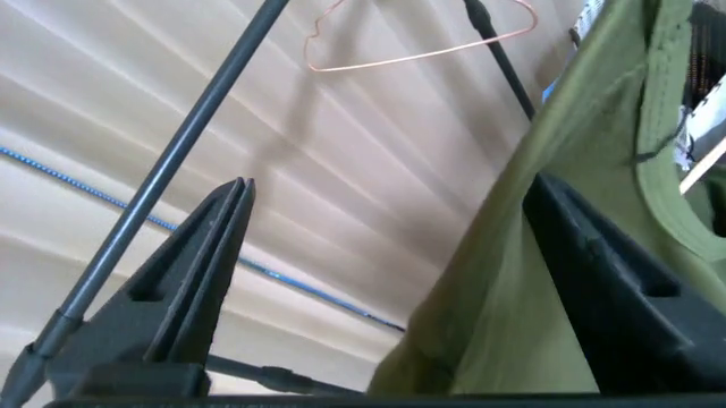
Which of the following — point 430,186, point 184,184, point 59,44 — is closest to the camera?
point 59,44

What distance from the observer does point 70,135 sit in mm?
541

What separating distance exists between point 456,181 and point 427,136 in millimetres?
220

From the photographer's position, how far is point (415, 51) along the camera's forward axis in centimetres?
91.4

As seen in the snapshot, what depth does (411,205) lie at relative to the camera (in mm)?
1050

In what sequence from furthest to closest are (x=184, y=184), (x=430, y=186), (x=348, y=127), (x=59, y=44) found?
(x=430, y=186) > (x=348, y=127) > (x=184, y=184) > (x=59, y=44)

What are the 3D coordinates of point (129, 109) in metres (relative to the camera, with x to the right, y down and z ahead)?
(-0.365, -0.148, 0.583)

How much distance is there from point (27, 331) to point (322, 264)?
544mm

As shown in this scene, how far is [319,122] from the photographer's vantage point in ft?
2.616

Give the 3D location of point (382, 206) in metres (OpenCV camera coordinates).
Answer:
(0.064, 0.012, 1.008)

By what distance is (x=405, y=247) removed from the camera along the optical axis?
1071 millimetres

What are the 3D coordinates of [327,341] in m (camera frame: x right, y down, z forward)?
(-0.088, 0.382, 1.004)

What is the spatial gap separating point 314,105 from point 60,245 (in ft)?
1.666

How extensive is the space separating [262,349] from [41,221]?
1.654ft

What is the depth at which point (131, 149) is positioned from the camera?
0.604m

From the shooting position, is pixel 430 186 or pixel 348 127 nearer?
pixel 348 127

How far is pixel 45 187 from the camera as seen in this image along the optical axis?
20.96 inches

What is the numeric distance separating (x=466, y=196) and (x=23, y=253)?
3.619 ft

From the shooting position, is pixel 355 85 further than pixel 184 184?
Yes

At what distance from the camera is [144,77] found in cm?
57.9

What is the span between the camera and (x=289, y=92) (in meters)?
0.736

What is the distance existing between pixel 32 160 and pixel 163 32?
271 mm

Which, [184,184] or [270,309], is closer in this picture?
[184,184]
